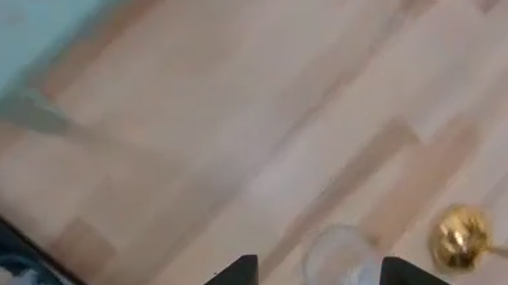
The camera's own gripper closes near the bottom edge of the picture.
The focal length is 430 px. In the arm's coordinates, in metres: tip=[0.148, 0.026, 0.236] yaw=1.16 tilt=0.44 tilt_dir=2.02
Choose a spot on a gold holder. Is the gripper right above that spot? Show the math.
Gold holder: pixel (462, 238)
Going straight down, the gripper lands at: (207, 219)
Error right in the image ≈ 0.233 m
Error up in the image ≈ -0.022 m
Image right, in the arm's axes = (cos(yaw), sin(yaw)) = (cos(1.16), sin(1.16)) = (0.399, 0.917)
Image up, in the arm's axes = (-sin(yaw), cos(yaw)) = (-0.917, 0.399)
Move = error right · image right + error up · image up = 0.233 · (0.399, 0.917) + (-0.022) · (-0.917, 0.399) = (0.113, 0.205) m
New position = tip + move = (0.148, 0.026) + (0.113, 0.205) = (0.261, 0.231) m
Distance to move = √(0.113² + 0.205²) = 0.234 m
Lined up (within 0.02 m)? 0.234 ≥ 0.02, so no
